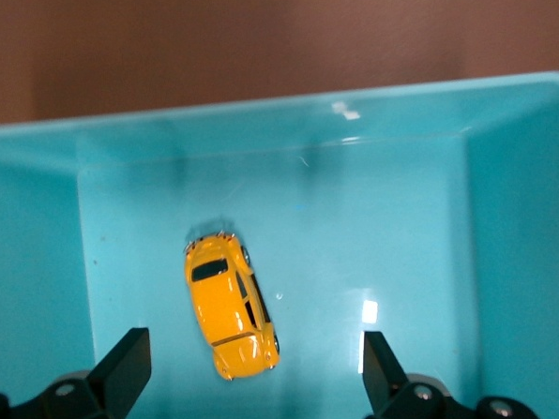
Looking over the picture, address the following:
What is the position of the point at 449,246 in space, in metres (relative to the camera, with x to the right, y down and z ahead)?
(0.127, 0.027, 0.268)

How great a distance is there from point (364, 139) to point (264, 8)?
0.124 m

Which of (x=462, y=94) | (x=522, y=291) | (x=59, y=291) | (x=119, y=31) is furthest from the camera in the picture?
(x=119, y=31)

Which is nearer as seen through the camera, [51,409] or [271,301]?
[51,409]

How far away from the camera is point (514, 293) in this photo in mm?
224

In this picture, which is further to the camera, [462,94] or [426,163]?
[426,163]

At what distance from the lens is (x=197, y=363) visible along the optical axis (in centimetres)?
28.5

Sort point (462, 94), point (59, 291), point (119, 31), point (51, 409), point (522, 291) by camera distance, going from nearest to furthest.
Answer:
point (51, 409), point (462, 94), point (522, 291), point (59, 291), point (119, 31)

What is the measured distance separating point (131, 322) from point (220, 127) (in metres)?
0.174

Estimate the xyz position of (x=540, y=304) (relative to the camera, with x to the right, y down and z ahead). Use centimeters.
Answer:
(14.7, 5.3, 20.1)

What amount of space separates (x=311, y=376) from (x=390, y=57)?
248 mm

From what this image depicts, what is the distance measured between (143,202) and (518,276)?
263mm

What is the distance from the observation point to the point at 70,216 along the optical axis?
0.275 meters

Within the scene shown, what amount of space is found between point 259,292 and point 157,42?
20.6 centimetres

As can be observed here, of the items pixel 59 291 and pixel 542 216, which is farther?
pixel 59 291

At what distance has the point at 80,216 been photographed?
11.19 inches

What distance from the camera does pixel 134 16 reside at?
0.277 m

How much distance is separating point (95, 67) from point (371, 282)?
0.885ft

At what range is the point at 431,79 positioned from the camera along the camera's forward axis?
263mm

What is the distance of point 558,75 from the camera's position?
16.5cm

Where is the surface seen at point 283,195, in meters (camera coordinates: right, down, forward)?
(0.003, -0.011, 0.274)

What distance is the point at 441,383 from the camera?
0.890ft

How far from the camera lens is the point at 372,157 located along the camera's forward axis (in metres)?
0.269
